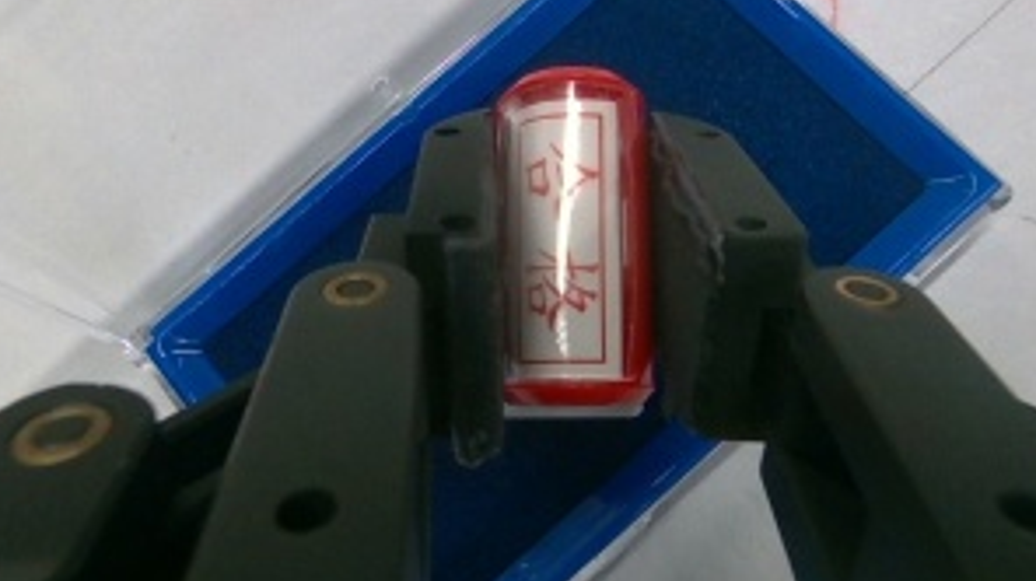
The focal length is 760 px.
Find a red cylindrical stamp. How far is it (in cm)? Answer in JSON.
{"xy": [572, 113], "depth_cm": 10.6}
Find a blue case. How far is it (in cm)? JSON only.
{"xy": [663, 12], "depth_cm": 14.2}
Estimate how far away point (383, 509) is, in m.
0.054
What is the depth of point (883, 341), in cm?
7.2
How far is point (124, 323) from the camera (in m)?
0.160
